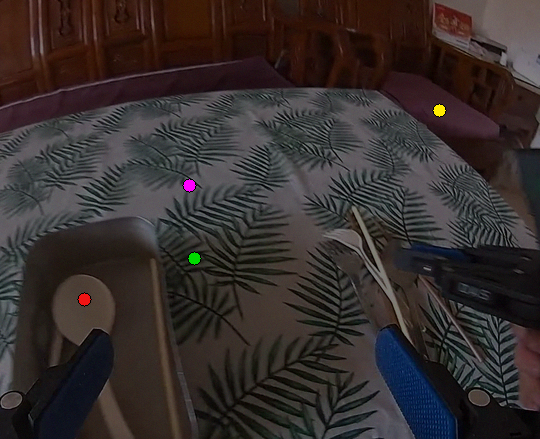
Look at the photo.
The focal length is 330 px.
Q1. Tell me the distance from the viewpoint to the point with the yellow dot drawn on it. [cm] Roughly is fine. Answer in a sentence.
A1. By my estimate, the point with the yellow dot drawn on it is 97 cm from the camera.

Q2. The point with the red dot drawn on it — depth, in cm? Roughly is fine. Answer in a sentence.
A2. The camera is separated from the point with the red dot drawn on it by 23 cm.

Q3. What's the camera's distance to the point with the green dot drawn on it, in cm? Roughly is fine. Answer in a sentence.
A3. The distance from the camera to the point with the green dot drawn on it is 31 cm.

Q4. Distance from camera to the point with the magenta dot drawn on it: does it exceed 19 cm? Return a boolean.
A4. true

